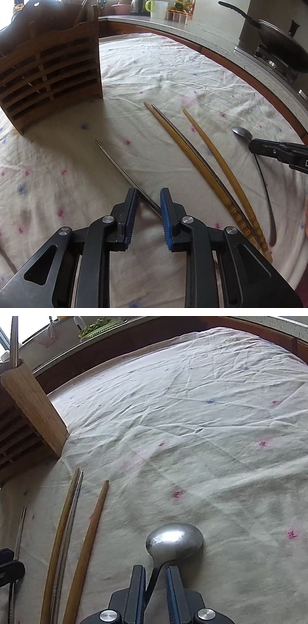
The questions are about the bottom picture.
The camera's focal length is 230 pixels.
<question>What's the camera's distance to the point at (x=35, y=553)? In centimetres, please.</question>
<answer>18.0 cm.</answer>
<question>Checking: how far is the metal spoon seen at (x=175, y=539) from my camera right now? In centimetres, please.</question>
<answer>That's 13.2 cm.</answer>
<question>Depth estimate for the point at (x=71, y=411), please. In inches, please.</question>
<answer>About 15.6 in.</answer>
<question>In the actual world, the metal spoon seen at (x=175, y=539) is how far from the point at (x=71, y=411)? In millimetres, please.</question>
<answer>It's about 349 mm.</answer>
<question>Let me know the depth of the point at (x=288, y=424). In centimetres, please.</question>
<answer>About 17.7 cm from the camera.</answer>
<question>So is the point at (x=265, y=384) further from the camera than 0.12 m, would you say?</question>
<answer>Yes</answer>
